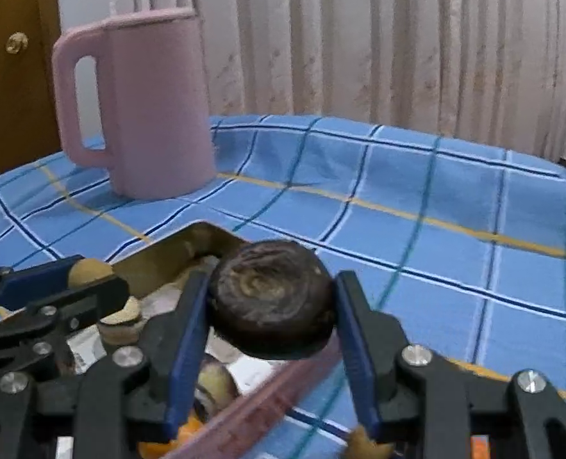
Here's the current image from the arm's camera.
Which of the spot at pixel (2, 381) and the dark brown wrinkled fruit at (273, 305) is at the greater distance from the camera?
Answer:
dark brown wrinkled fruit at (273, 305)
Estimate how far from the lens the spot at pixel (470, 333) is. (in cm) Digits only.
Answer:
25.1
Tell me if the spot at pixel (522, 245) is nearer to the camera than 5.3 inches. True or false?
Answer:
False.
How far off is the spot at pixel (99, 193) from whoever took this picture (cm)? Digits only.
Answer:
45.5
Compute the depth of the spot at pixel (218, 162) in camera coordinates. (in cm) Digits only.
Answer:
51.8
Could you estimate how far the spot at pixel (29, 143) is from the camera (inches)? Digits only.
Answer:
36.9
